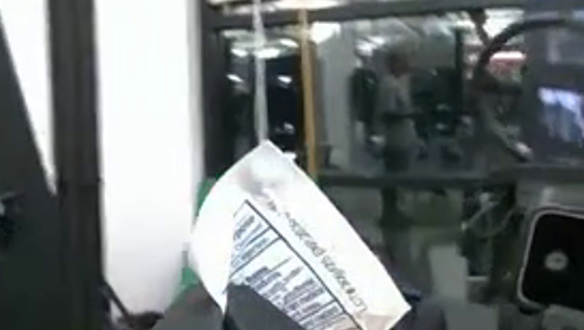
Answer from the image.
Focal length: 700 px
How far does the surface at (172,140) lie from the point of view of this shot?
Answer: Relative to the camera, the surface at (172,140) sits at a depth of 11.2 feet.
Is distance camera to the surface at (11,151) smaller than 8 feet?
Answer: No
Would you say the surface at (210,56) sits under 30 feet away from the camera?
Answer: Yes
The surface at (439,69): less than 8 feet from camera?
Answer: No
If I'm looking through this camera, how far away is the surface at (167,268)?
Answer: In this image, the depth of the surface at (167,268) is roughly 11.2 feet.
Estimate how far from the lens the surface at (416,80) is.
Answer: The camera is separated from the surface at (416,80) by 11.3 feet.
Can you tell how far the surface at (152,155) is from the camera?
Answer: From the viewpoint of this photo, the surface at (152,155) is 11.1 feet away.
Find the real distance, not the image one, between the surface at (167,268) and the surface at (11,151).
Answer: The distance of the surface at (167,268) from the surface at (11,151) is about 3.2 feet.
